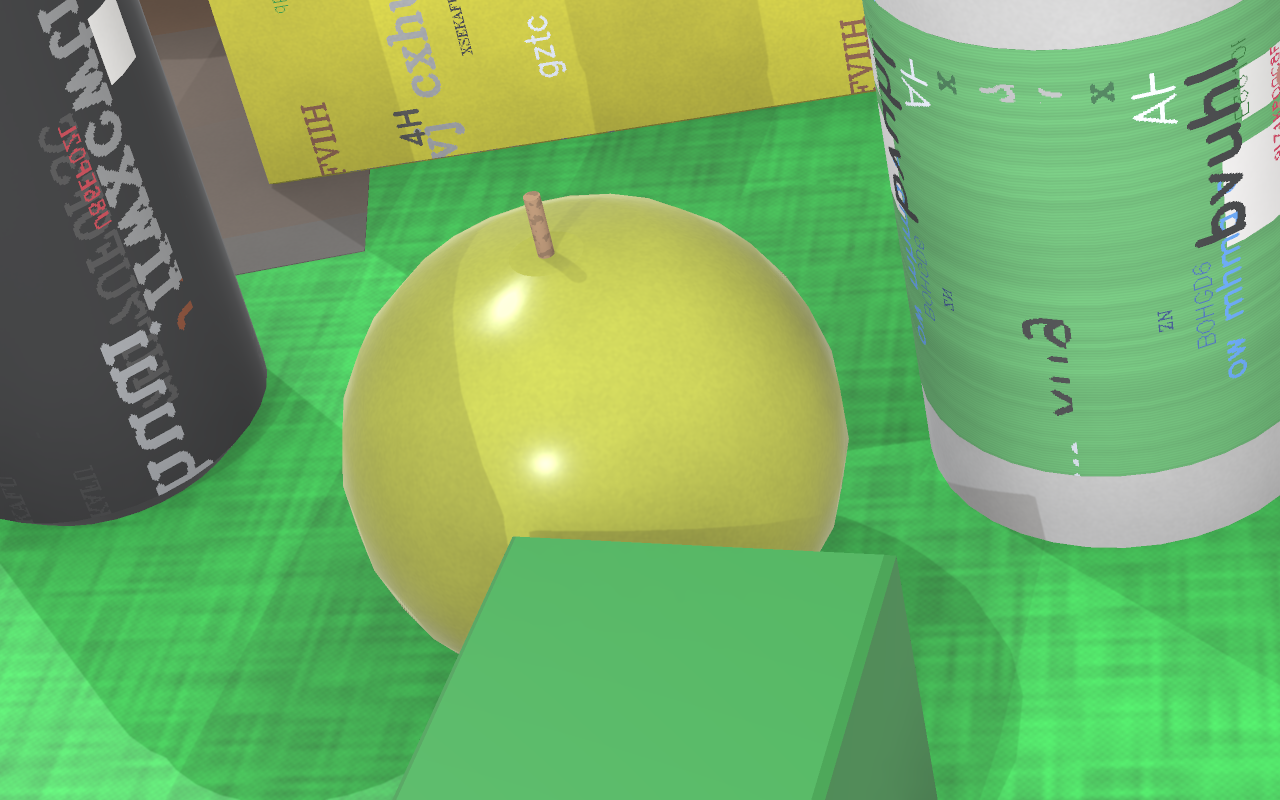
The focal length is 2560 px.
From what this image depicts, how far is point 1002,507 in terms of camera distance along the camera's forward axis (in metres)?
0.41

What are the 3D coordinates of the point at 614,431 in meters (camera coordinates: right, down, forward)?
(-0.004, 0.004, 0.356)

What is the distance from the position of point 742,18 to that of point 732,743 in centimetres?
23.4

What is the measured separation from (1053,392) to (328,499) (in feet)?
0.45

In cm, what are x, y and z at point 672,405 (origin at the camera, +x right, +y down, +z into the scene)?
(0.5, 0.1, 35.8)

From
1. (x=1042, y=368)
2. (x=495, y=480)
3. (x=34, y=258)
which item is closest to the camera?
(x=495, y=480)

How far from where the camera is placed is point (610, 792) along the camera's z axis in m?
0.31

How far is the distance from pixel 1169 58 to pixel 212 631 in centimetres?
18.6

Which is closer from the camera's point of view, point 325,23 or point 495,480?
point 495,480

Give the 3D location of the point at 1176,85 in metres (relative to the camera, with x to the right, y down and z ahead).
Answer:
(0.074, -0.044, 0.354)

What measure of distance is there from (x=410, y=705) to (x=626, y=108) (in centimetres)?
16.5

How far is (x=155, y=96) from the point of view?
43.1cm

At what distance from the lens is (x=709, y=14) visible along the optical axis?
514 mm

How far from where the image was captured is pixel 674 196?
509 millimetres

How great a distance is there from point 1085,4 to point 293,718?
0.17m

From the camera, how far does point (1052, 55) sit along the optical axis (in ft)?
1.15

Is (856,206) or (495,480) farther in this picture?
(856,206)

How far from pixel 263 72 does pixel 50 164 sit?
11.5 cm

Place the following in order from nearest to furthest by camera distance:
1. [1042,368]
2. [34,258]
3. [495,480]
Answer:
[495,480]
[1042,368]
[34,258]

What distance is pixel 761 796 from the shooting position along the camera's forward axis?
1.000 feet

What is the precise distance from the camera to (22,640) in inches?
17.29

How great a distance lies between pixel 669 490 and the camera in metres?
0.36

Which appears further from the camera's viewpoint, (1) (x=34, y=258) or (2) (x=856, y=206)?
(2) (x=856, y=206)
